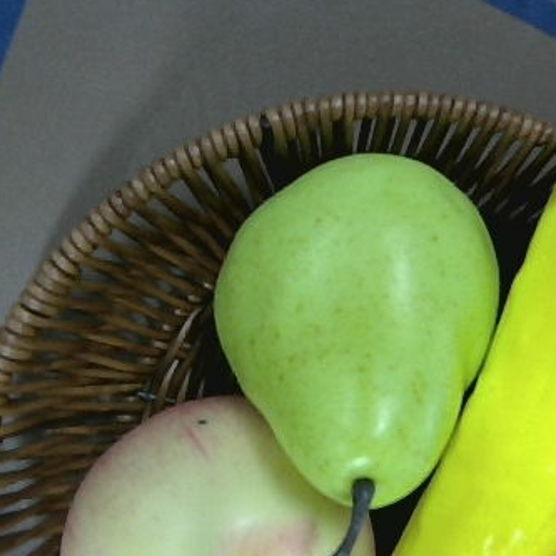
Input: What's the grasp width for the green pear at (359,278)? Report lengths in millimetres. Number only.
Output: 67
